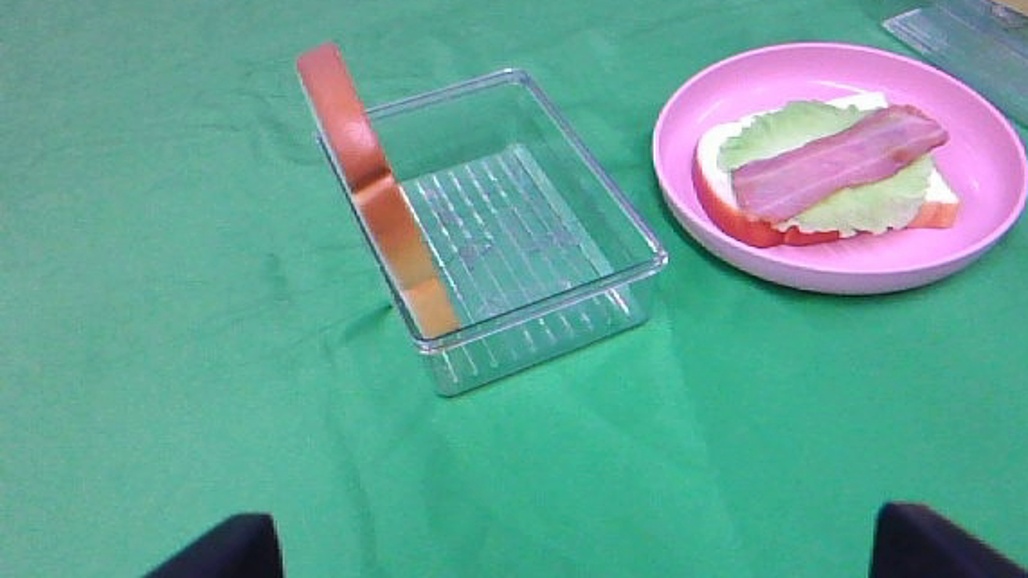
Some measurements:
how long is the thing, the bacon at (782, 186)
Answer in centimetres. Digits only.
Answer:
12.8
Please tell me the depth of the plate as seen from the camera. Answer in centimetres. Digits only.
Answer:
52.8
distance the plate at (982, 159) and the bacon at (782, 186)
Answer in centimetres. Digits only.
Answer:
13.1
